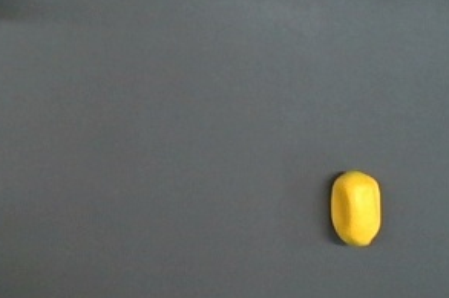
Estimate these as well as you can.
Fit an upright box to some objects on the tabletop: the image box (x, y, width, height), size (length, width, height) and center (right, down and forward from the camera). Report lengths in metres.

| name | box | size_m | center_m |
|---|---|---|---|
| yellow oval object | [331, 171, 51, 75] | [0.077, 0.041, 0.047] | [0.136, 0.062, 0.651] |

